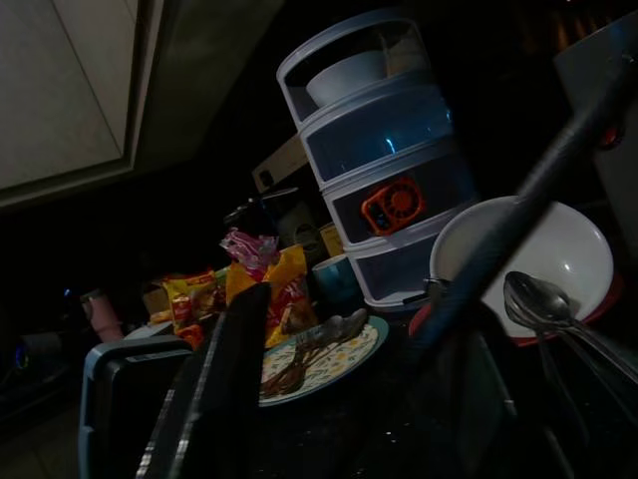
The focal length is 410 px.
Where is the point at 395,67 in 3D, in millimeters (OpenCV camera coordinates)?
(112, -226, 548)

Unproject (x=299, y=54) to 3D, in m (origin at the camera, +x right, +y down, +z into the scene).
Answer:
(-0.020, -0.255, 0.575)

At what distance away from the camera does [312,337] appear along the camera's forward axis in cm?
59.1

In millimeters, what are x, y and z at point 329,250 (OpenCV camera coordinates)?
(34, 38, 860)

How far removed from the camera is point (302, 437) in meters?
0.383

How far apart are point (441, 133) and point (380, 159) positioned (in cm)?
9.2

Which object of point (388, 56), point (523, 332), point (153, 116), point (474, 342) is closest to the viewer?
point (474, 342)

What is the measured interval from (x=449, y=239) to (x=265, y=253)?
432 mm

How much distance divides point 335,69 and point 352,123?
0.257 feet

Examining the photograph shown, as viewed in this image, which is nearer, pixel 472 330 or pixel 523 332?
pixel 472 330

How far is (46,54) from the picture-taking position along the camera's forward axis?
1121 millimetres

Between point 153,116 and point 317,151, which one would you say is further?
point 153,116

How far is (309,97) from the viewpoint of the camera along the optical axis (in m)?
0.603

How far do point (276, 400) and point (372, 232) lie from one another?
0.864ft

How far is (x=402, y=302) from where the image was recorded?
567mm

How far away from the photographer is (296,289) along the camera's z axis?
69.0 cm

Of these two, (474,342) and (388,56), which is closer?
(474,342)

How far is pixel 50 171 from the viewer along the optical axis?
3.962 feet

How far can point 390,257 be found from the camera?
57.5 cm

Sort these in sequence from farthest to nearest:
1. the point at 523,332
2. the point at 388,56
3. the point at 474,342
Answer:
the point at 388,56 → the point at 523,332 → the point at 474,342

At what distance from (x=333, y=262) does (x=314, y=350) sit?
0.223 meters

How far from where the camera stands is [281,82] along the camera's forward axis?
60.6cm

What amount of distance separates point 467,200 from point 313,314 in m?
0.310
